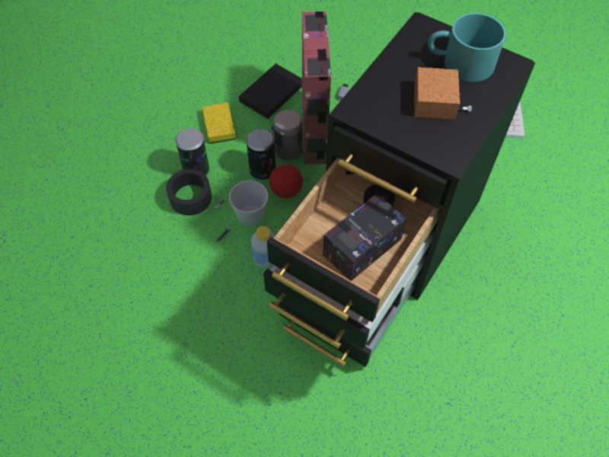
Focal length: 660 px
Query: Report the depth value at the point at (411, 324).
Result: About 142 cm
Query: Judging from the image, how far is the bottle at (261, 247) from the cup at (249, 201)?
Result: About 19 cm
Query: Camera distance of the box at (363, 237)?
Result: About 113 cm
Query: Depth of the cup at (249, 201) from the viewer?
Result: About 157 cm
Query: What distance separates the point at (403, 296) from the camera?
Result: About 138 cm
Query: Not the pixel distance, the real one: how far is the can at (261, 153) from the point at (480, 62)?
Result: About 57 cm
Query: Which is closest to the camera between the point at (480, 62) and the can at (261, 153)?
Result: The point at (480, 62)
Query: From where this photo was taken, how far away is the bottle at (261, 247)?
Result: About 142 cm
